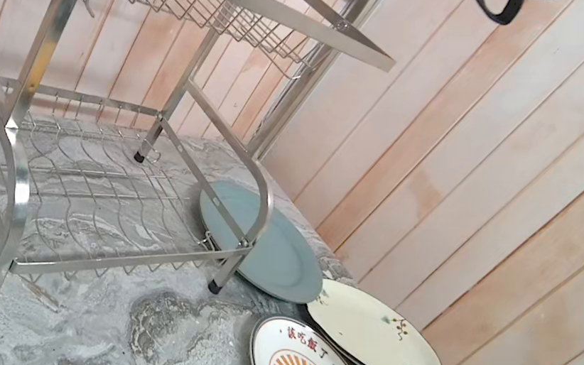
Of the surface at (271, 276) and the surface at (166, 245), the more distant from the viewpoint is the surface at (271, 276).
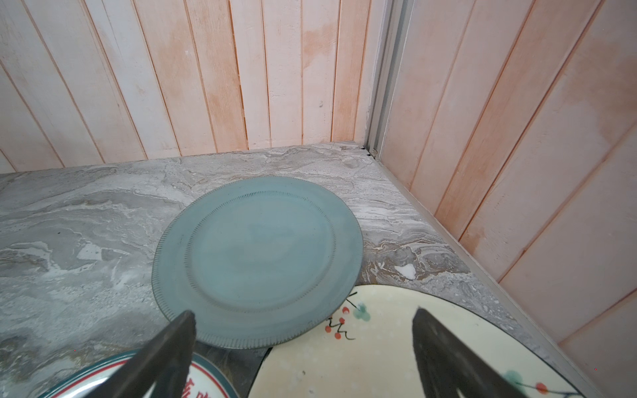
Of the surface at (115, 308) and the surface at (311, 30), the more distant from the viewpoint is the surface at (311, 30).
